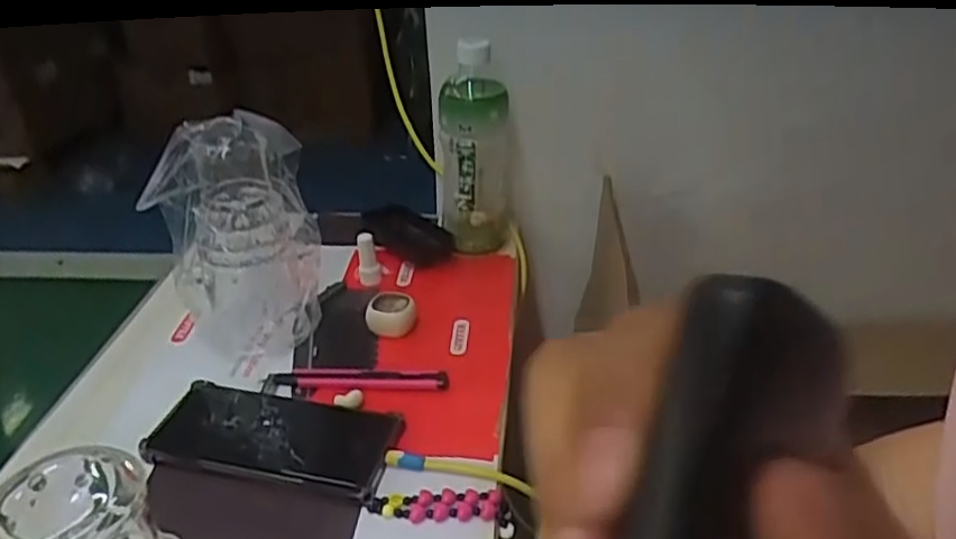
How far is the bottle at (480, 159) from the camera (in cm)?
70.4
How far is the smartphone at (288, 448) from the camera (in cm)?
52.4
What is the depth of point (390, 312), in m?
0.623
